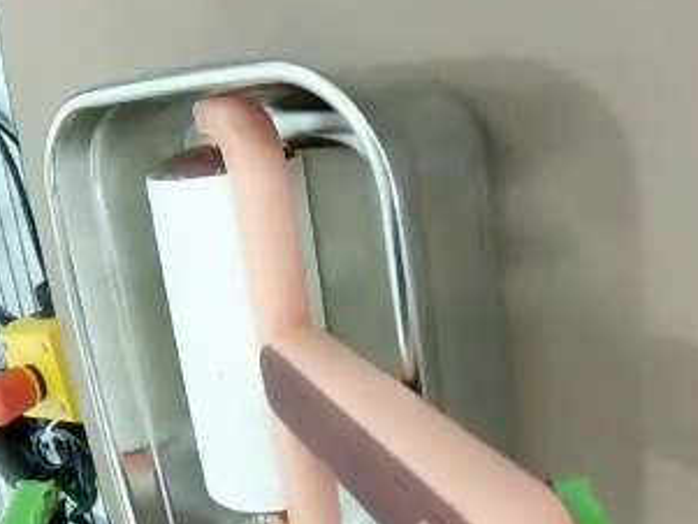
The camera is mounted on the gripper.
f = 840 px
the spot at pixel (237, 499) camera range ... 23.8 centimeters
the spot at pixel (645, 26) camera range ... 17.5 centimeters
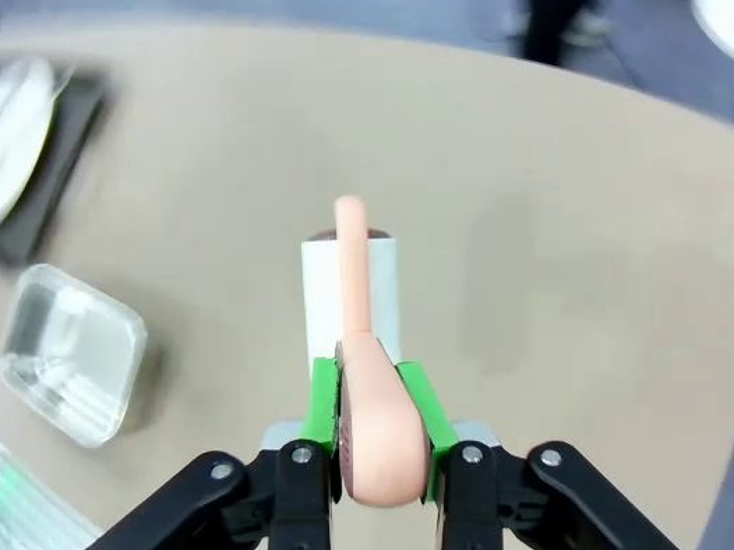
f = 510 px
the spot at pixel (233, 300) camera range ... 45.4 centimeters
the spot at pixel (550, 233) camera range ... 40.5 centimeters
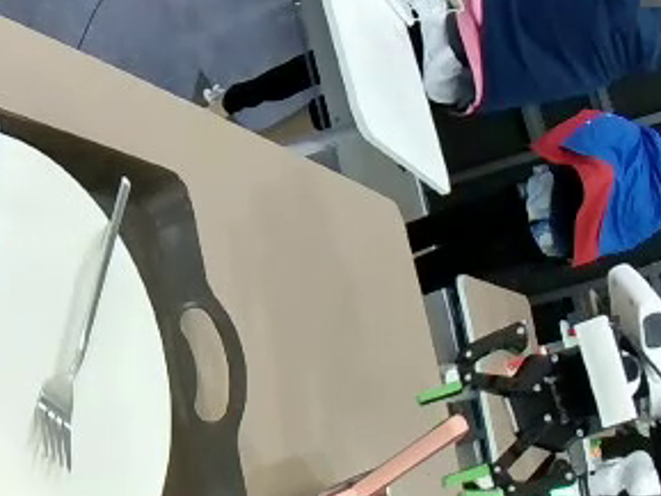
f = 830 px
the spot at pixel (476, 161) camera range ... 484.4 centimeters
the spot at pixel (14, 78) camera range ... 50.0 centimeters
